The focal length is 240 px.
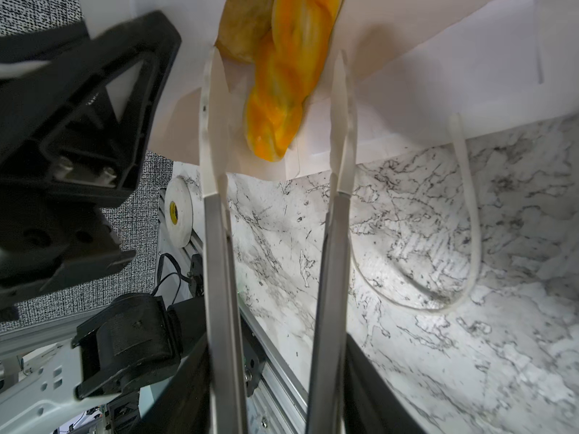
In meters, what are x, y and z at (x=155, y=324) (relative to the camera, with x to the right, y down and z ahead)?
(-0.149, 0.111, 0.266)

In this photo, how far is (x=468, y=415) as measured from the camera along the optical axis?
0.143 metres

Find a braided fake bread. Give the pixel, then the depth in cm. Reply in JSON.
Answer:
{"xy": [281, 94], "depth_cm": 17.6}

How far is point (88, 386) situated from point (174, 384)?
0.263 metres

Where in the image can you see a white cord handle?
(477,243)

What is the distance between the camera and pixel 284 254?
244 mm

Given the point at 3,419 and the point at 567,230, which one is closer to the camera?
the point at 567,230

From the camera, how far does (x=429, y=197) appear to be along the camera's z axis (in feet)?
0.480

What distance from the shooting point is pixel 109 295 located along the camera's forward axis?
1.863 feet

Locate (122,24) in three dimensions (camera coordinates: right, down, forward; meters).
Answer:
(-0.059, -0.064, 0.081)

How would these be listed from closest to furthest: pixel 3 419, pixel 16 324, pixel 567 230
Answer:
pixel 567 230
pixel 3 419
pixel 16 324

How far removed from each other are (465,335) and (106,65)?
0.205m

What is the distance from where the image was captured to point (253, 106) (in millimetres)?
184

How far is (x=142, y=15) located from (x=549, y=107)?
171 mm

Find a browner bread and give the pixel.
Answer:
[243, 26]

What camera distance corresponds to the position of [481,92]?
0.409 feet

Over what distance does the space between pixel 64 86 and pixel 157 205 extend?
517mm

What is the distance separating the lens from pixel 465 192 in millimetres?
134

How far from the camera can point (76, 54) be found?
0.246ft

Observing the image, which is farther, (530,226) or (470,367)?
(470,367)
